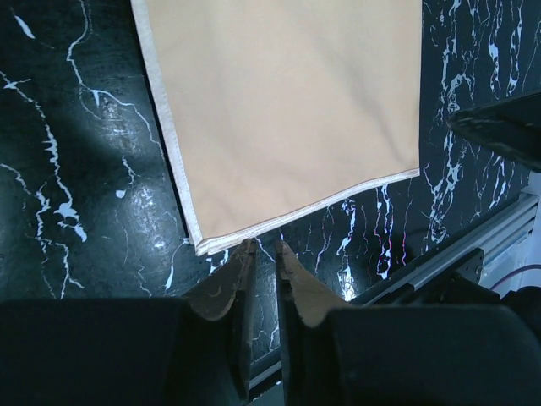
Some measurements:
the fabric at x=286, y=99 left/right of gripper = right
gripper advance needed to reach the fabric = 14.2 cm
